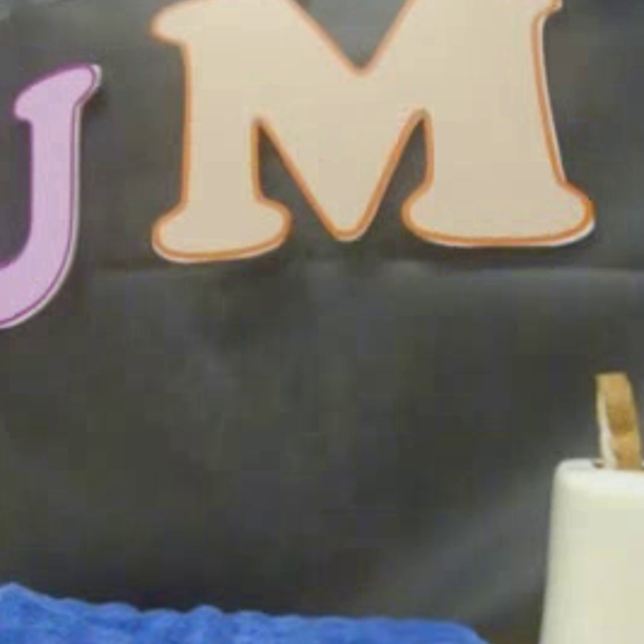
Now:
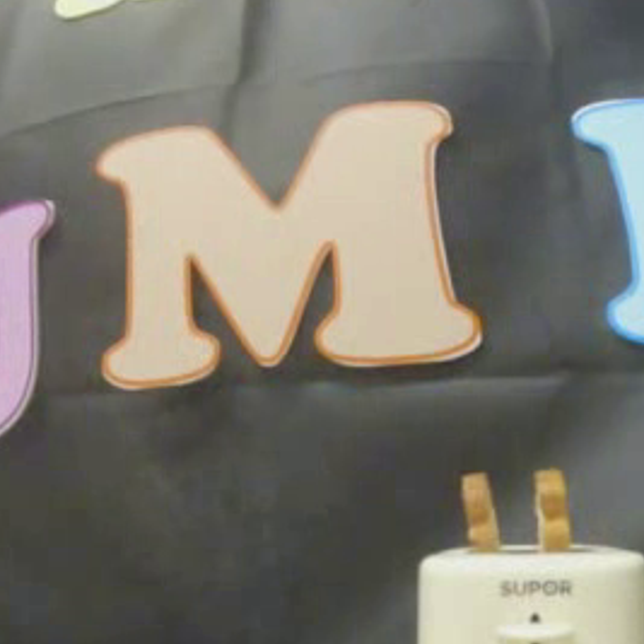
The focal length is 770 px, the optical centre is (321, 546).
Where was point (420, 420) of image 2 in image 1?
[521, 310]
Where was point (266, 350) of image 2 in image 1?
[345, 223]
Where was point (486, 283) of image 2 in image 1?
[599, 166]
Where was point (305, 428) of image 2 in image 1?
[386, 311]
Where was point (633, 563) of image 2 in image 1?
out of view
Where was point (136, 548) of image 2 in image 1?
[186, 447]
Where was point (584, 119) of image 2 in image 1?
out of view
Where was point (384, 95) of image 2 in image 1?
out of view
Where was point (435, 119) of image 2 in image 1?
out of view
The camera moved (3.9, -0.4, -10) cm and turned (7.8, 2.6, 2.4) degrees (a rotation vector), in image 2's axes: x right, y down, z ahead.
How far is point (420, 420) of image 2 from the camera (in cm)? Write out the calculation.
In image 1: (521, 310)
Lens distortion: too large to triangulate
Depth by eye ≈ 75.3 cm
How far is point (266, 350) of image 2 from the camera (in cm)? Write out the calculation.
In image 1: (345, 223)
Lens distortion: too large to triangulate
Depth by eye ≈ 77.3 cm
